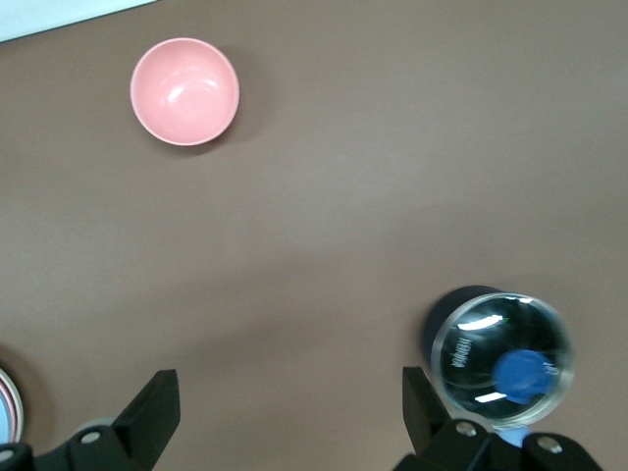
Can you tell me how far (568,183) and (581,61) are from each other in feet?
0.564

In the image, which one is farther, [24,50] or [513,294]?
[24,50]

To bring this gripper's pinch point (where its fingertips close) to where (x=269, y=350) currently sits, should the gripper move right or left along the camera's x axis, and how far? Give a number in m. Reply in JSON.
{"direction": "left", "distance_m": 0.058}

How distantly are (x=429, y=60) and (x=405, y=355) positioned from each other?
422 millimetres

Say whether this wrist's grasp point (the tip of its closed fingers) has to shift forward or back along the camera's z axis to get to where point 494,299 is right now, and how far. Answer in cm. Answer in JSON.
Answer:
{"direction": "forward", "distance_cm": 30.2}

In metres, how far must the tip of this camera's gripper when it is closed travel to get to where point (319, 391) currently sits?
0.424

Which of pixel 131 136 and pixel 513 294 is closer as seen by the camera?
pixel 513 294

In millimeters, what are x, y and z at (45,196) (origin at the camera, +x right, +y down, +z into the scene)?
(-390, -58, 541)

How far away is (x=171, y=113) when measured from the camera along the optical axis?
0.528m

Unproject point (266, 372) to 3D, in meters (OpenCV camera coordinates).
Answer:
(-0.073, 0.197, 0.552)

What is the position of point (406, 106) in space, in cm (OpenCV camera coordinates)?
(12.7, -18.4, 53.3)

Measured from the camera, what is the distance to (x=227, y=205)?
54.2 cm

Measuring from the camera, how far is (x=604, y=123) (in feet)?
1.751

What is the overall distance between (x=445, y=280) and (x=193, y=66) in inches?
18.32

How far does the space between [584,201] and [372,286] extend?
1.075 feet

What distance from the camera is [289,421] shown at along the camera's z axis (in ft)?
1.826

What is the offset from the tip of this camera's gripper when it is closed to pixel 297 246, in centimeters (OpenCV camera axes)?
(-1.6, -4.6, 38.0)

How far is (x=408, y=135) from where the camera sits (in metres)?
0.536

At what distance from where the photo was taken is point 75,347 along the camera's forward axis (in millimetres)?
553

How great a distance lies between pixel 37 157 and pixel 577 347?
83.0 centimetres

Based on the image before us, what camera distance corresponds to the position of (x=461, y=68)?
1.739ft

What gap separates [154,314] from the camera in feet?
1.805

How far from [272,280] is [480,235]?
1.002ft

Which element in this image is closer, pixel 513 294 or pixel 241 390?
pixel 513 294

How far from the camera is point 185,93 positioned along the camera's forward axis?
0.529m
